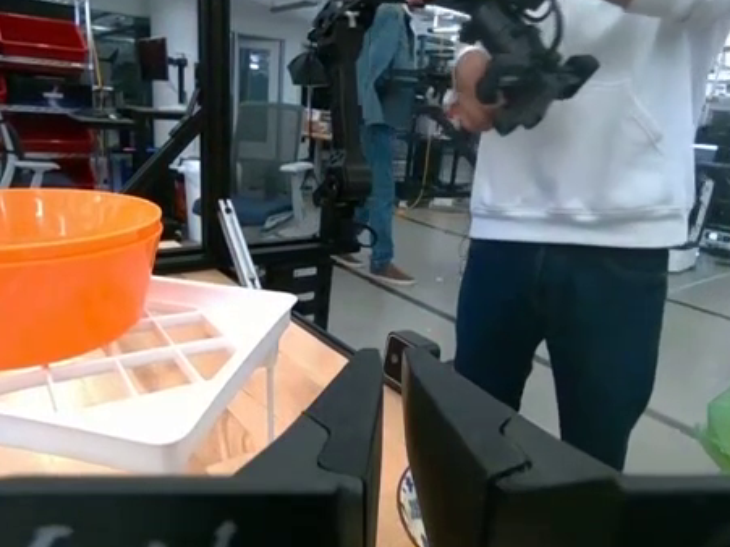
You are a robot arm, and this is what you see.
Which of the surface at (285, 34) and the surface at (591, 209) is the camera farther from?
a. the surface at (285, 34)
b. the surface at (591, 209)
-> a
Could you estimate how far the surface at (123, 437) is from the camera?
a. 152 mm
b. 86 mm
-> a
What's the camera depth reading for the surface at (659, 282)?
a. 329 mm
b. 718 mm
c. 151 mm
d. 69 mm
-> b
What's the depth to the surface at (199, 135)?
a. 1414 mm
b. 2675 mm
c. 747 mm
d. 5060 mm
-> c
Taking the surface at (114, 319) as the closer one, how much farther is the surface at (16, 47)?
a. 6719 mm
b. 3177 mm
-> b
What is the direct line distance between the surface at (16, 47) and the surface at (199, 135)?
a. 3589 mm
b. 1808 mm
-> a
